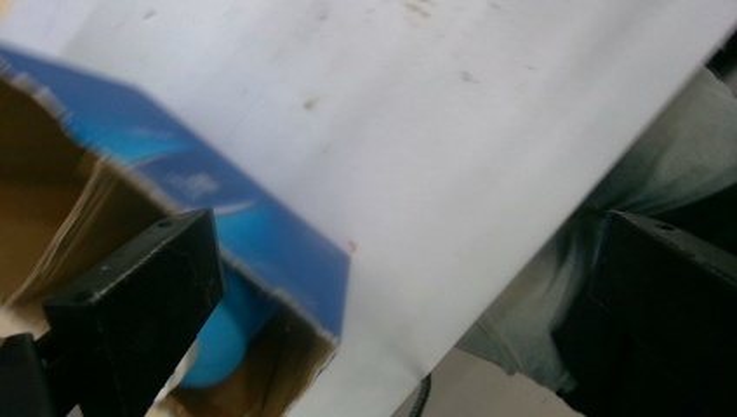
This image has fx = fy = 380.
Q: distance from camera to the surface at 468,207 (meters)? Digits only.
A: 0.359
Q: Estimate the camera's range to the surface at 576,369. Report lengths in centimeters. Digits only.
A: 46.4
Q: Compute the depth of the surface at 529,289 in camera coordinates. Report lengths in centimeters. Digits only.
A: 48.4
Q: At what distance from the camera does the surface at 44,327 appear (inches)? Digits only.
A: 7.7
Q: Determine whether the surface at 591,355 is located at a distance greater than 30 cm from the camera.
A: Yes.
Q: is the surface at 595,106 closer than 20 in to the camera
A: Yes.
